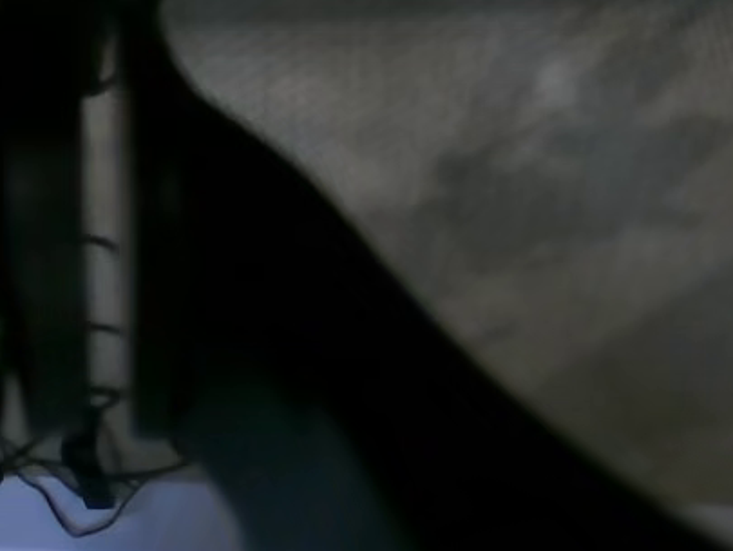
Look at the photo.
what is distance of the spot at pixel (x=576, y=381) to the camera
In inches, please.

41.1

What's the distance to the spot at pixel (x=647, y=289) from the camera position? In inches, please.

37.2

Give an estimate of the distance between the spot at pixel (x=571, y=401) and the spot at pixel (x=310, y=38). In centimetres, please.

51.2

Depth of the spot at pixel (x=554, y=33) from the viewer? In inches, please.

28.7

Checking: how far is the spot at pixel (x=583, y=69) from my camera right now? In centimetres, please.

75.7

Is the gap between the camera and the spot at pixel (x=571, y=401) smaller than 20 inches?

No

